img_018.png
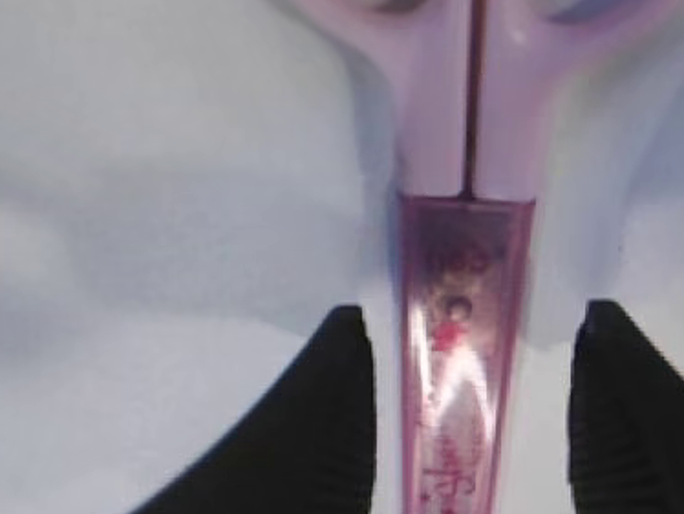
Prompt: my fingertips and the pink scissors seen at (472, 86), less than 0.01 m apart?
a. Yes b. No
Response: b.

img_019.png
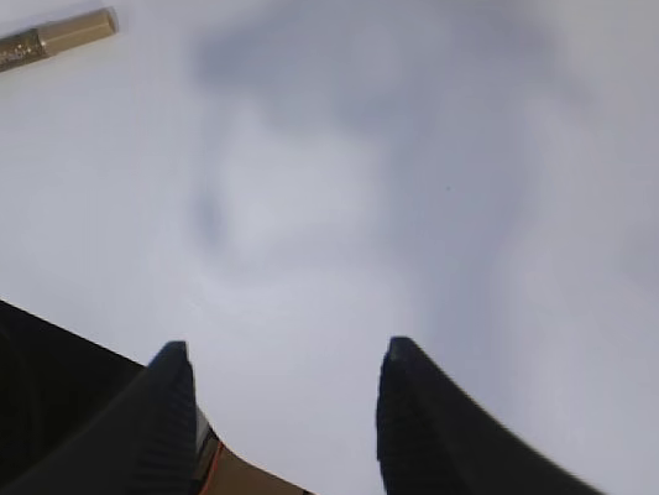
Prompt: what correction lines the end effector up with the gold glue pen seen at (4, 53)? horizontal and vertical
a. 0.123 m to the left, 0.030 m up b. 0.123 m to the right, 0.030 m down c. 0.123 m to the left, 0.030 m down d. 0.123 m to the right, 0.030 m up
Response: a.

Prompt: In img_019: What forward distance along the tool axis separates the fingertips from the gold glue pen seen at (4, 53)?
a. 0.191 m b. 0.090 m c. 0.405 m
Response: a.

